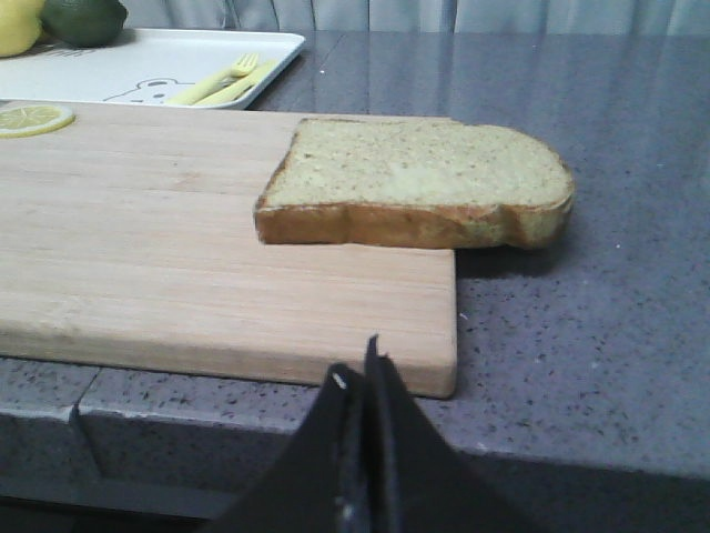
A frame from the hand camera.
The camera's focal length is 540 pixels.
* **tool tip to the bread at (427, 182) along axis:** 0.15 m
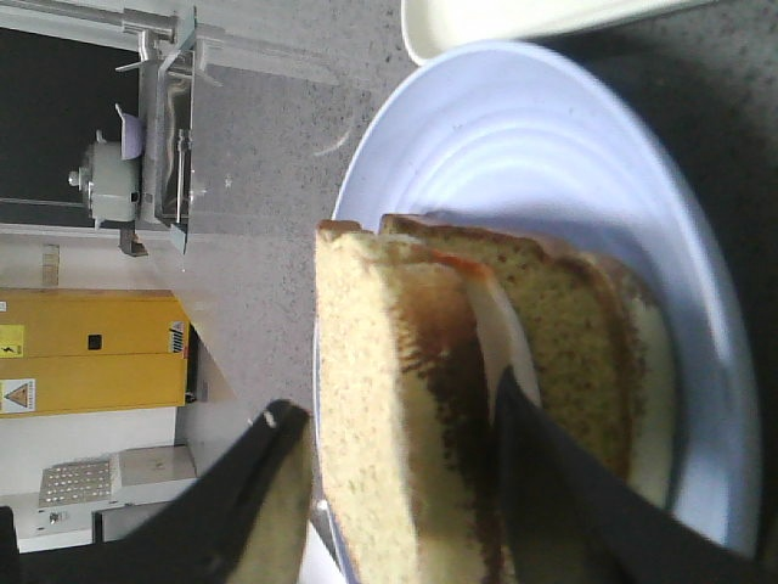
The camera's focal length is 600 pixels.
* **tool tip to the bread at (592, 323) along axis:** 0.03 m
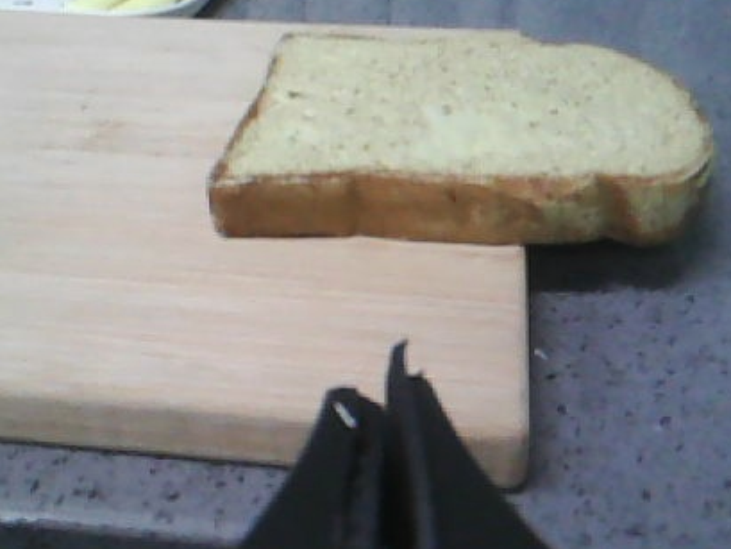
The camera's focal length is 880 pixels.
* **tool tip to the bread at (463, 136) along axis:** 0.16 m
